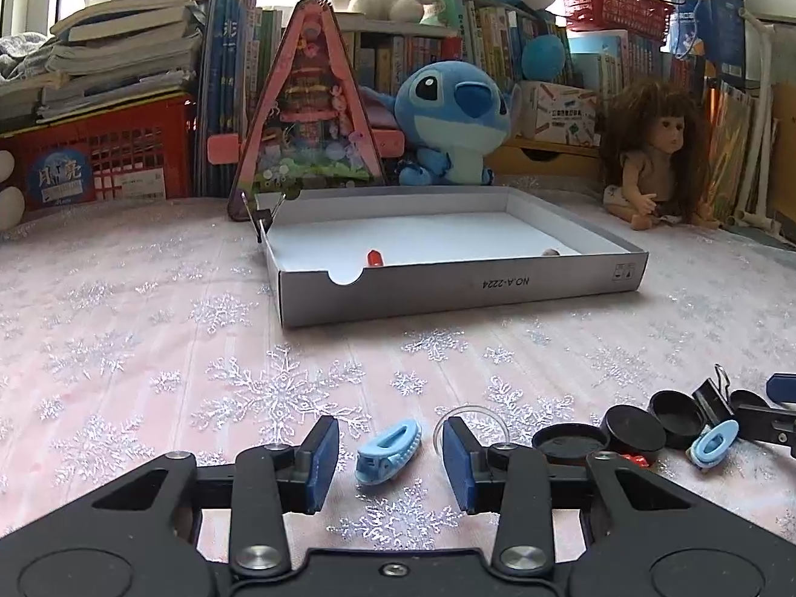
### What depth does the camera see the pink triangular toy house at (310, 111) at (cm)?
45.8 centimeters or so.

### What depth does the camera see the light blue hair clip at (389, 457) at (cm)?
16.5 centimeters or so.

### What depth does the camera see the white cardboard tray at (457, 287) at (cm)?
28.6 centimeters or so.

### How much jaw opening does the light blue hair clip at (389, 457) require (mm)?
Probably around 17 millimeters.

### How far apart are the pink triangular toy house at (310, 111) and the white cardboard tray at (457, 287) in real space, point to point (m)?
0.301 meters

